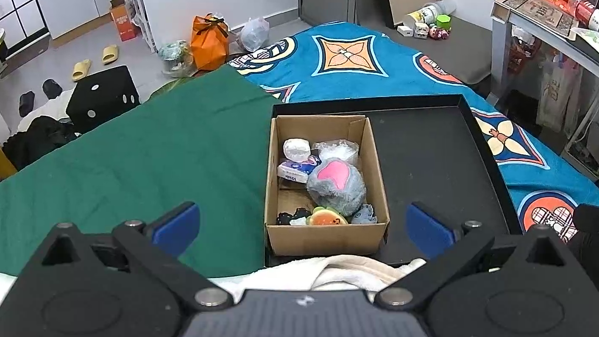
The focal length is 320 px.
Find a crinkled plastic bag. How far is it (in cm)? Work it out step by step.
Location: (336, 149)
Opposite edges: (314, 148), (358, 153)
Size in pixels = √((358 - 314)² + (153 - 148)²) = 44 px
Actual size ≈ 6.2 cm
Depth = focal length · actual size / size in pixels = 320 · 6.2 / 44 = 45.1 cm
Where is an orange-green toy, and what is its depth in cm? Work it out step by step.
Location: (328, 216)
Opposite edges: (310, 216), (342, 216)
Size in pixels = 342 - 310 = 32 px
Actual size ≈ 4.0 cm
Depth = focal length · actual size / size in pixels = 320 · 4.0 / 32 = 40.0 cm
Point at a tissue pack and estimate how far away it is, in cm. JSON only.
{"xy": [295, 171], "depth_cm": 43.7}
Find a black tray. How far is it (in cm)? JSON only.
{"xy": [435, 160], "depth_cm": 50.2}
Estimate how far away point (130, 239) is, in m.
0.077
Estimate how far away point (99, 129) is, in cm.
59.2
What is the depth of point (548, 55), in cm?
68.5
